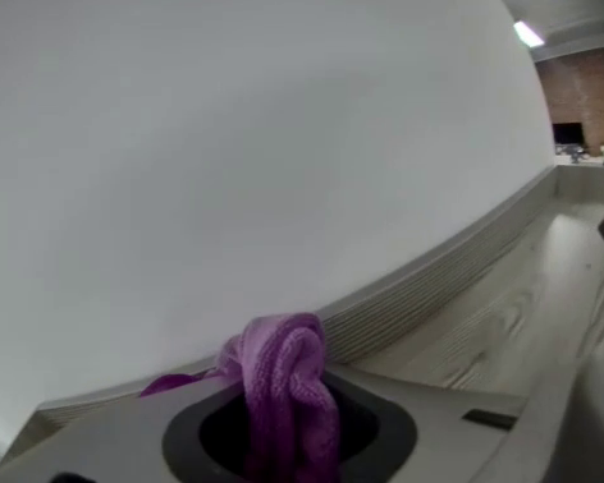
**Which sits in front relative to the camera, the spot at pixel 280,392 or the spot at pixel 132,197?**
spot at pixel 280,392

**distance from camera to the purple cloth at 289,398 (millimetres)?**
67

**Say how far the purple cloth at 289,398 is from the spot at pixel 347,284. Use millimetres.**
78

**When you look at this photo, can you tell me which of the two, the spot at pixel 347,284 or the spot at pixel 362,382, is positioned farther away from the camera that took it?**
spot at pixel 347,284

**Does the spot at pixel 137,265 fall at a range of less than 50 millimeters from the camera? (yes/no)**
no

